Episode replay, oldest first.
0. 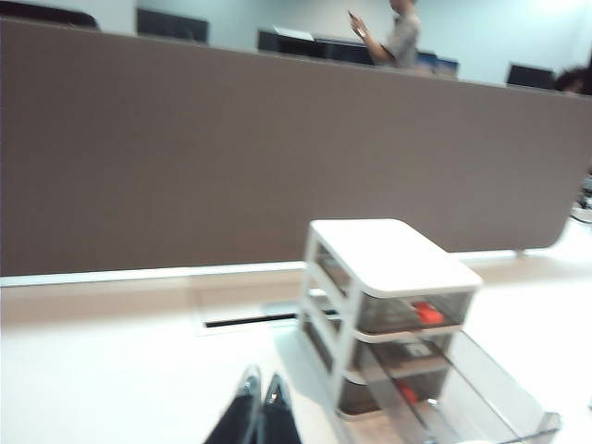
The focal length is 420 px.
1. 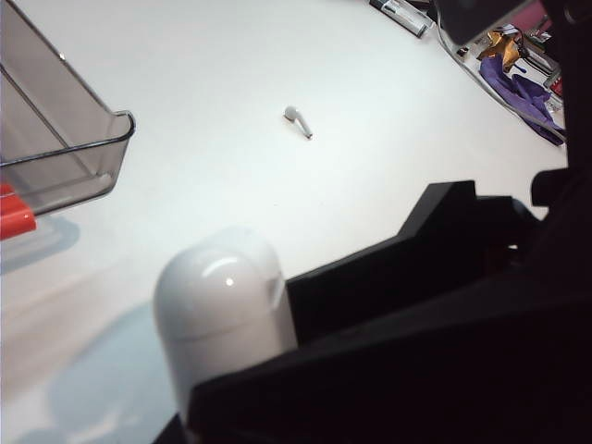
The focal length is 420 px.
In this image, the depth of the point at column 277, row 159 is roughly 407 millimeters.
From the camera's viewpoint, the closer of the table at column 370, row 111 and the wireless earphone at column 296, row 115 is the wireless earphone.
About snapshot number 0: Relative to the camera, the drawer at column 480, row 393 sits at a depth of 417 millimeters.
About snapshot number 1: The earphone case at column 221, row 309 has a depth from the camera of 69 millimeters.
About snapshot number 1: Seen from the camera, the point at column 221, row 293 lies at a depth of 69 millimeters.
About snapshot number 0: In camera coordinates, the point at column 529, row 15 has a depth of 3408 millimeters.
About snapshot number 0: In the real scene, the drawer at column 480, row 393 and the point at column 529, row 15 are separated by 3886 millimeters, point to point.
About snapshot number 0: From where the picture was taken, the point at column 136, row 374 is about 457 millimeters away.
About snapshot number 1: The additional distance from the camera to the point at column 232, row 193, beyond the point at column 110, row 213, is 67 millimeters.
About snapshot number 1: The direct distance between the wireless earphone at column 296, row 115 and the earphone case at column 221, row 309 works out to 420 millimeters.
